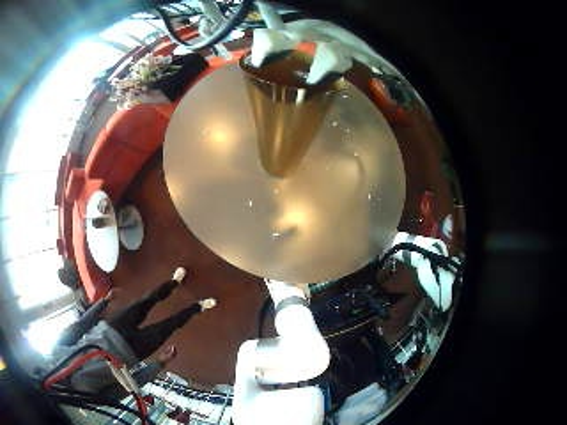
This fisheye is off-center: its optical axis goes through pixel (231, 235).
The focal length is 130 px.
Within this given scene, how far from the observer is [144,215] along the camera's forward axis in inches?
57.68

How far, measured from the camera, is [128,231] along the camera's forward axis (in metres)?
1.504

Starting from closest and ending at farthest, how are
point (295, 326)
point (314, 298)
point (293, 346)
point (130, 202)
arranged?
1. point (293, 346)
2. point (295, 326)
3. point (314, 298)
4. point (130, 202)

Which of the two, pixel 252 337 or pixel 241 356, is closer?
pixel 241 356

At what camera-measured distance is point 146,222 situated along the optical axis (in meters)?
1.469

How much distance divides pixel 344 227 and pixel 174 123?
659 mm

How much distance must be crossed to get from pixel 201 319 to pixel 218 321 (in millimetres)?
231

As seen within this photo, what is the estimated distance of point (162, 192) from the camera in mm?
1361

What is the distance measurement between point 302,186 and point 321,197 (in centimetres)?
6.0

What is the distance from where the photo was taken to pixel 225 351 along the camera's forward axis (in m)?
1.434

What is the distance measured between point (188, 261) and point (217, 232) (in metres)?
1.114

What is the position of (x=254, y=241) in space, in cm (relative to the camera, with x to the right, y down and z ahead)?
(6.7, 1.6, 36.2)

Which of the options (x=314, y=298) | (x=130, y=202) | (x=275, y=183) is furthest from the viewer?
(x=130, y=202)

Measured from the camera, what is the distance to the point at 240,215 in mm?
361

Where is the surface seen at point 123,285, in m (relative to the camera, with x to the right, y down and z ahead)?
(-1.831, 0.859, 1.793)

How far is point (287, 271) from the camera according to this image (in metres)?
0.350

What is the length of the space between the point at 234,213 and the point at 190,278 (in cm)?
125.8

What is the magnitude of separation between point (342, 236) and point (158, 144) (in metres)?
1.761

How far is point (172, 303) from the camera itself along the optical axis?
1523 mm

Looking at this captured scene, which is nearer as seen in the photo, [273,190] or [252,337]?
[273,190]

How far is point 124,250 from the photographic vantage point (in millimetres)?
1648

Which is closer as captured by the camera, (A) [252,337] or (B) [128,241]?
(A) [252,337]

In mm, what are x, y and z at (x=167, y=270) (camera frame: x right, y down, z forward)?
(-750, 409, 1472)
